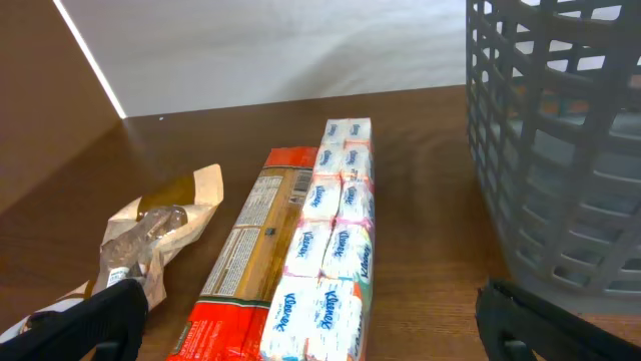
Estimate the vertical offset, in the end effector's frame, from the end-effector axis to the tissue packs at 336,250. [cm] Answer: 7.0 centimetres down
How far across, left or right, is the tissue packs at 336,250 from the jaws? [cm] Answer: 1.1 centimetres to the right
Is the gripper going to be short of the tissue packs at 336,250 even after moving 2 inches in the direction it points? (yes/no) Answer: yes
